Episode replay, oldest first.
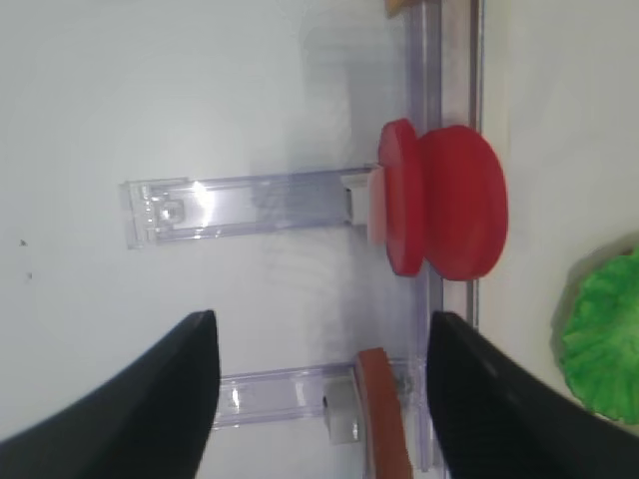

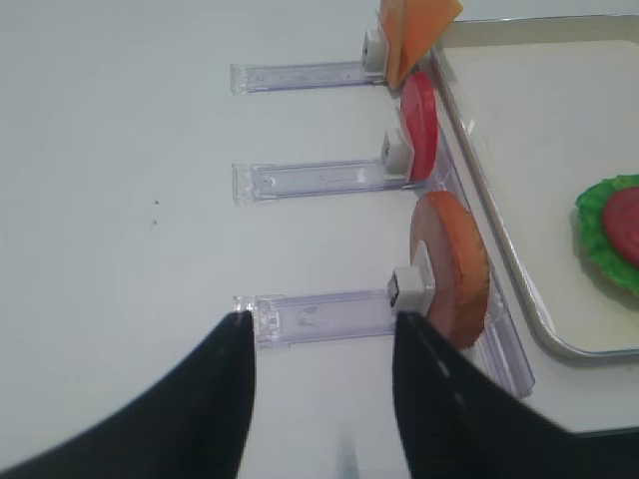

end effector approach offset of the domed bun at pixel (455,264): 5.1 in
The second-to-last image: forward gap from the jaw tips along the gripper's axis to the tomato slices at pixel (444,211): 4.5 in
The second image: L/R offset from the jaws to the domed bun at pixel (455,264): 2.8 in to the right
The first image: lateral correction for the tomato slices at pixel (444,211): 2.3 in to the right
